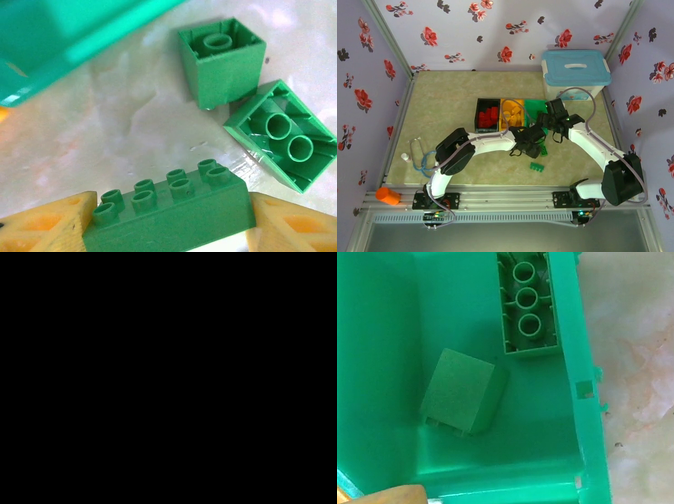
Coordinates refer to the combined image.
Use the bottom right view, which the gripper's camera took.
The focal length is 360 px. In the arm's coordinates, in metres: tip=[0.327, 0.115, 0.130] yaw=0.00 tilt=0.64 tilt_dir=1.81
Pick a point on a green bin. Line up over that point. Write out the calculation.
Green bin: at (569, 332)
Where the gripper would land: (589, 471)
Gap right in the picture ~ -0.004 m
Gap up in the picture ~ 0.056 m
Picture right, in the arm's axes = (cos(yaw), sin(yaw)) = (cos(0.00), sin(0.00)) = (1.000, 0.000)
Picture up, in the arm's axes = (-sin(yaw), cos(yaw)) = (0.000, 1.000)
Move = gap right * picture right + gap up * picture up = -0.004 * (1.000, 0.000) + 0.056 * (0.000, 1.000) = (-0.004, 0.056) m
Goal = tip + move = (0.327, 0.115) + (-0.004, 0.056) = (0.323, 0.171) m
Distance to move = sqrt((-0.004)**2 + 0.056**2) = 0.056 m
Lined up before moving (within 0.02 m)? 0.056 >= 0.02, so no
